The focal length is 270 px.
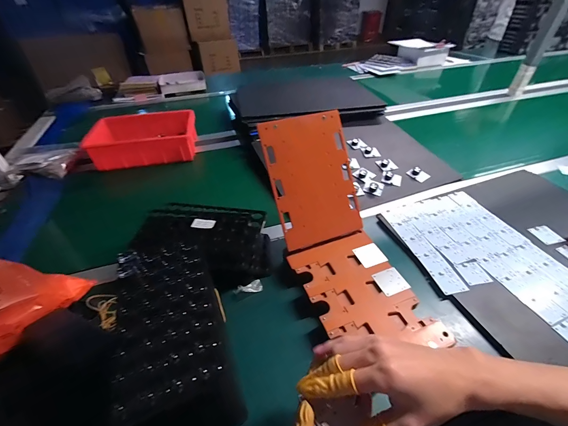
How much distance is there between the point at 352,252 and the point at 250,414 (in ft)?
0.98

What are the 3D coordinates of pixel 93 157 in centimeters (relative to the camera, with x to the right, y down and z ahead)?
(-52.7, -15.3, 73.9)

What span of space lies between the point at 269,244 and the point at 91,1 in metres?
2.61

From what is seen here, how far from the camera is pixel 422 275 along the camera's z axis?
1.637 feet

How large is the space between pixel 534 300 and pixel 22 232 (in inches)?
39.37

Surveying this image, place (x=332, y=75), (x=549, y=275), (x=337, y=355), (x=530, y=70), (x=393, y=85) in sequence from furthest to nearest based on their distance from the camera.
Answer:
(x=332, y=75)
(x=393, y=85)
(x=530, y=70)
(x=549, y=275)
(x=337, y=355)

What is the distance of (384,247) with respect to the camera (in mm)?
578

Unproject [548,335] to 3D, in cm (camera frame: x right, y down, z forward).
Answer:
(39.4, 18.2, 39.9)

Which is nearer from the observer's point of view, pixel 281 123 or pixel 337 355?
pixel 337 355

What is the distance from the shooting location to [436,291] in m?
0.47

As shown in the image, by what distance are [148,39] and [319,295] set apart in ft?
8.19

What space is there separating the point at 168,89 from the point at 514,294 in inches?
54.50

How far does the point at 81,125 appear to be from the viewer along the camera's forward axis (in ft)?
3.27

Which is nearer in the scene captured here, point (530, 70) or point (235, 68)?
point (530, 70)

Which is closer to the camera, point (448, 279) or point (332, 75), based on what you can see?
point (448, 279)

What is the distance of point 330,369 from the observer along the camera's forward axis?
26.8 centimetres

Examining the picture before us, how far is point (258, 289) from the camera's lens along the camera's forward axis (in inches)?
18.85

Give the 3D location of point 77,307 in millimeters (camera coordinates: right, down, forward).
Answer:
(-339, 156, 439)

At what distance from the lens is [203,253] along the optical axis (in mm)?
442

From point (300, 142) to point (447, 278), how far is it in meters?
0.36

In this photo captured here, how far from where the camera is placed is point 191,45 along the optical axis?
221.5cm

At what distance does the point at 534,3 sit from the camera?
1434 mm

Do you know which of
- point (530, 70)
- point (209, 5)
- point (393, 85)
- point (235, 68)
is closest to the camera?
point (530, 70)
